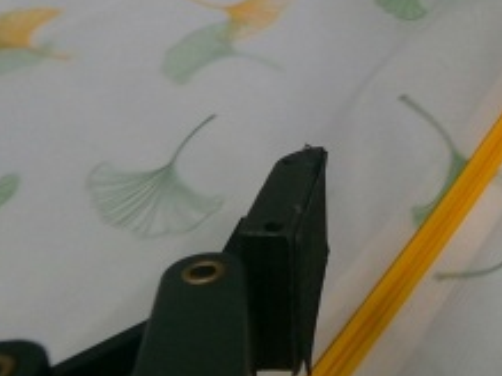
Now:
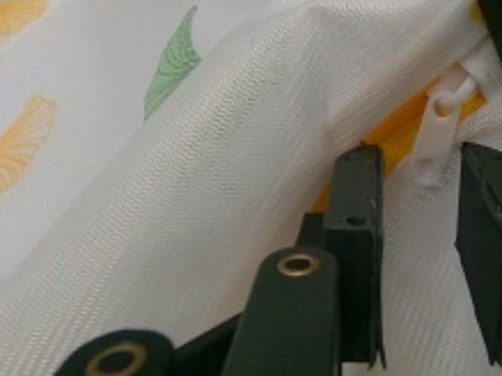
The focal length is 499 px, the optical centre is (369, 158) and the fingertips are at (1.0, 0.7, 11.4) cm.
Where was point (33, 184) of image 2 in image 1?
[285, 28]
